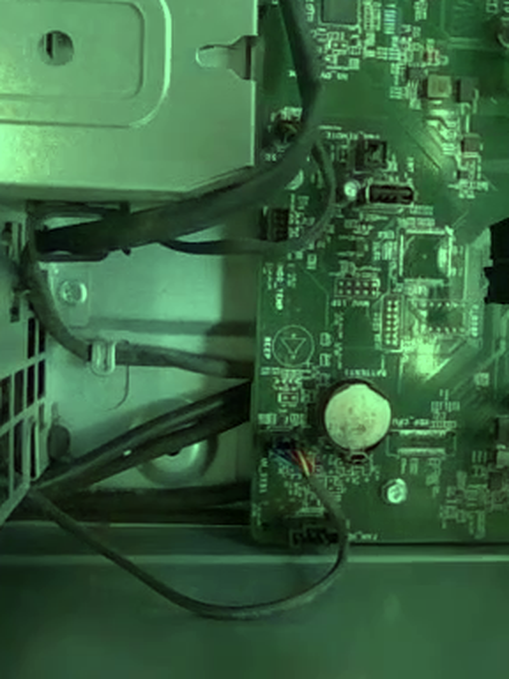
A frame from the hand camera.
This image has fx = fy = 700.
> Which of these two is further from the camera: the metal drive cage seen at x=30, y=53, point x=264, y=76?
point x=264, y=76
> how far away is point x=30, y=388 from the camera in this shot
0.195 m
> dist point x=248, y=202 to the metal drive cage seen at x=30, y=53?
0.049 m
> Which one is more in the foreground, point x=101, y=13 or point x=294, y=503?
point x=101, y=13
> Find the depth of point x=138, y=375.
0.228 m
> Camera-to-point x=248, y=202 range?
0.142 m
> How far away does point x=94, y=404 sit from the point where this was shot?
0.228 m
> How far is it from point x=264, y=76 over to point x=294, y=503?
0.130 m
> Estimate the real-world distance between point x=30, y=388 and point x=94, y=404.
0.035 m
